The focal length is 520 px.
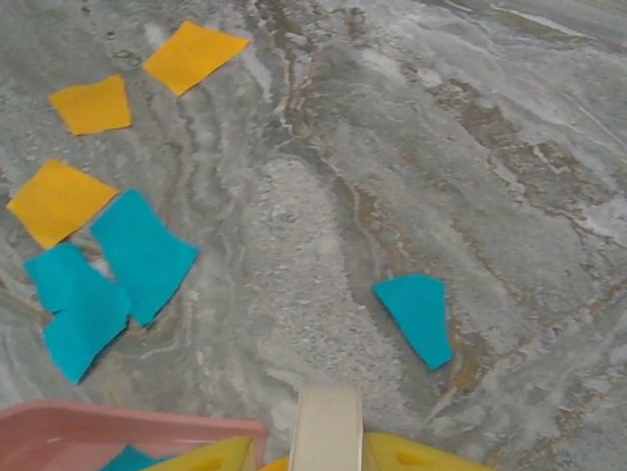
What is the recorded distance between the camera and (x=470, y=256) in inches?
10.78

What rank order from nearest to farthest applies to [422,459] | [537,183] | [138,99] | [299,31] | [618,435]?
[422,459], [618,435], [537,183], [138,99], [299,31]

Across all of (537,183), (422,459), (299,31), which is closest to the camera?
(422,459)

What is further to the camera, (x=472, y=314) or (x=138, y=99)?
(x=138, y=99)

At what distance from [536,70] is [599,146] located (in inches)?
2.56

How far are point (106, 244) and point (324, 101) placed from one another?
0.157 meters

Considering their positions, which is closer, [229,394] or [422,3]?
[229,394]

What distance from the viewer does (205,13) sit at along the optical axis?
14.62 inches

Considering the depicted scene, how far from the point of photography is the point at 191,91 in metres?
0.336

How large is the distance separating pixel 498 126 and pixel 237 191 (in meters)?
0.160

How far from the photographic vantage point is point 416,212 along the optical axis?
28.7 cm

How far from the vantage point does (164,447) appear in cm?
22.7

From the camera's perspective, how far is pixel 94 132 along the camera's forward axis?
323 millimetres

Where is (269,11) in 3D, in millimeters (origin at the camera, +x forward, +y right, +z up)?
(370, -31, 157)

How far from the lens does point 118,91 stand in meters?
0.338

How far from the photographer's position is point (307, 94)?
33.1 cm

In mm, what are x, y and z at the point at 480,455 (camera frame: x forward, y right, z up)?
(226, 75, -99)

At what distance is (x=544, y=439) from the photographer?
229mm

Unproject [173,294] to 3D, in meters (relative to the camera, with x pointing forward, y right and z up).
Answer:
(0.268, -0.073, -0.031)

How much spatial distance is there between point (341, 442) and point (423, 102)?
0.275 metres

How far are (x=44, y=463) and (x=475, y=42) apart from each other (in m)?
0.346

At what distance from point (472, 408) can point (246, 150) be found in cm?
19.0
